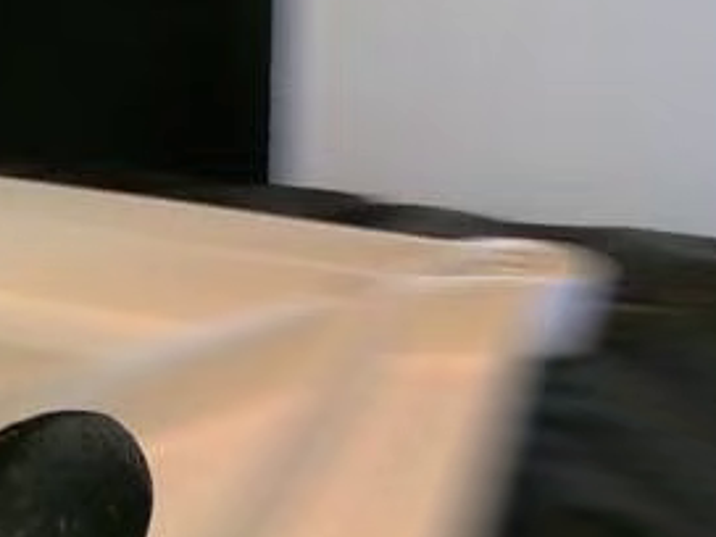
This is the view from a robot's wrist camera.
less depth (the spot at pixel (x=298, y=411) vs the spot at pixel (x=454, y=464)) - the spot at pixel (x=454, y=464)
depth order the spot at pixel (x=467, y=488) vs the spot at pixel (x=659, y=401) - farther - the spot at pixel (x=659, y=401)
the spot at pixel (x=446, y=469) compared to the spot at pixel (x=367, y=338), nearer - the spot at pixel (x=446, y=469)
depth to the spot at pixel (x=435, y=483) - 285 millimeters
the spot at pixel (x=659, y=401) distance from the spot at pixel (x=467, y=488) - 125 millimeters
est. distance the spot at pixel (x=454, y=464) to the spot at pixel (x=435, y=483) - 11 millimeters
